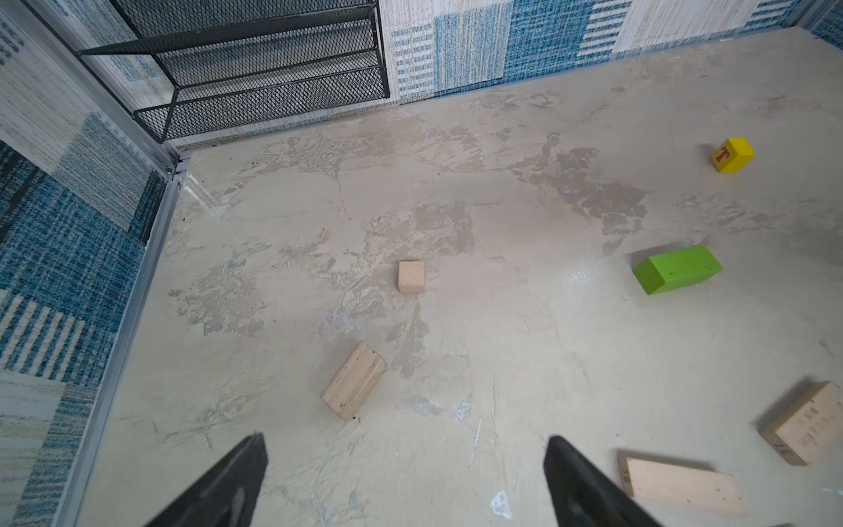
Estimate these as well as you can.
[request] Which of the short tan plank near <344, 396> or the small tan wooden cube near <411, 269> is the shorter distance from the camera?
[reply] short tan plank
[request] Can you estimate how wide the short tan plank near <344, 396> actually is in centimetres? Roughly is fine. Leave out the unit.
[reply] 3
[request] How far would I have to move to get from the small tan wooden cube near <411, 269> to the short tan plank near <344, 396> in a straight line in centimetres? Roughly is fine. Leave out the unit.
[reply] 14
